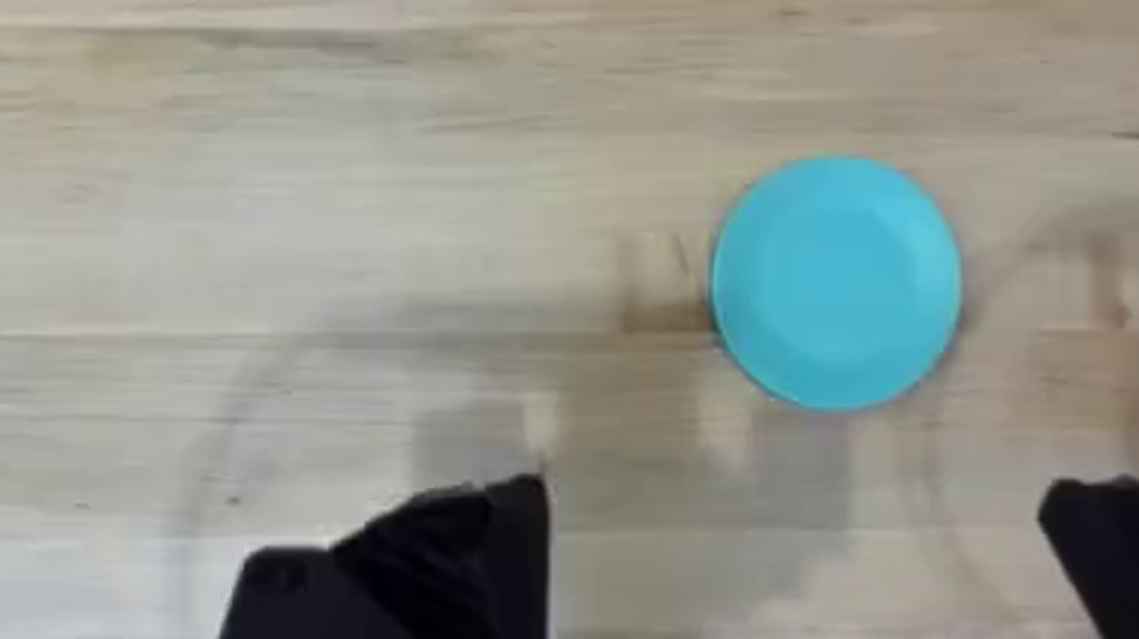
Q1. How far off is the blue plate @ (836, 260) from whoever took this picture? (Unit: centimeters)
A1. 50.3 cm

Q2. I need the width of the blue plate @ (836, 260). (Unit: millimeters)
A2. 113 mm

